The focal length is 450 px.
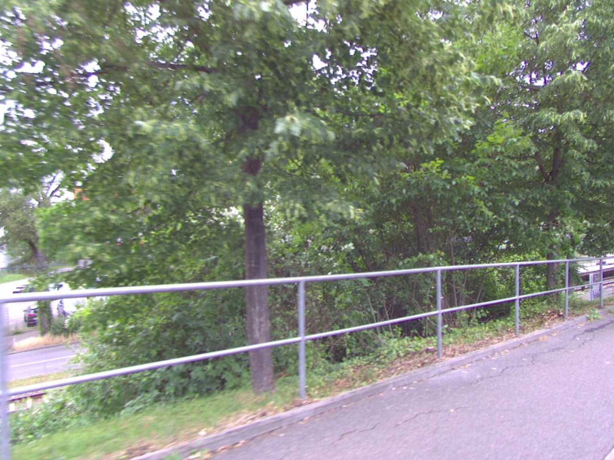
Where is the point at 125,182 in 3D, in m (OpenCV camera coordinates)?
(-1.45, -0.37, 3.50)

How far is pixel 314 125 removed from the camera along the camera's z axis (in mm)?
2976

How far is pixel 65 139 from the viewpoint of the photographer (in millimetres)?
3443

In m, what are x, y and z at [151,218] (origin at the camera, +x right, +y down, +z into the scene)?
(-1.67, -0.12, 4.70)

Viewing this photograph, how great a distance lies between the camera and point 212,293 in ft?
21.9

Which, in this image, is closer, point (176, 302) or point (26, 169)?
point (26, 169)

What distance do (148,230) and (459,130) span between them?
319 centimetres

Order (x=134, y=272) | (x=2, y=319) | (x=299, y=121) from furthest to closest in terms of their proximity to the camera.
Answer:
(x=2, y=319), (x=134, y=272), (x=299, y=121)

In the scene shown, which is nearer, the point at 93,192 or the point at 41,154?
the point at 41,154

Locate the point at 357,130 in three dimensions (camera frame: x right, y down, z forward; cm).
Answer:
(43, -81, 387)

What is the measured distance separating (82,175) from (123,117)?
3.29ft

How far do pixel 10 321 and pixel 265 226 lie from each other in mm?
39007

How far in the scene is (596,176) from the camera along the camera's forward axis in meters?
8.24

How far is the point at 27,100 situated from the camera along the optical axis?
371cm

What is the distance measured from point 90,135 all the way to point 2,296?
1.87 meters

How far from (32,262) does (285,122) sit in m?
32.3

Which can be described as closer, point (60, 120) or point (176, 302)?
point (60, 120)

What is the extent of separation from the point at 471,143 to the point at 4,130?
22.7 feet

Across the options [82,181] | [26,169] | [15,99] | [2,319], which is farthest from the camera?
[2,319]

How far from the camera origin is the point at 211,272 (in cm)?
653

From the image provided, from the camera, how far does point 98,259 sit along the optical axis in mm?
3541

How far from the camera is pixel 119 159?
4.01m

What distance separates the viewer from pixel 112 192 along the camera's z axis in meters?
4.21
